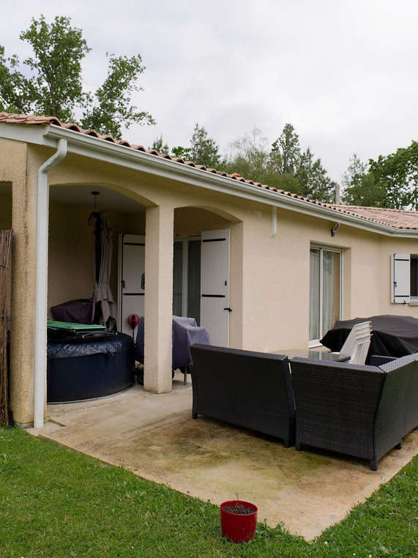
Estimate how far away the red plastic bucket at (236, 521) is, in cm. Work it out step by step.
Opposite edges: (238, 499), (238, 543)
Physical size ≈ 21.6 cm
Size in the image = 543 - 499 = 44 px
Focal length ≈ 460 px
Depth = focal length * physical size / size in the image = 460 * 21.6 / 44 = 225.8 cm
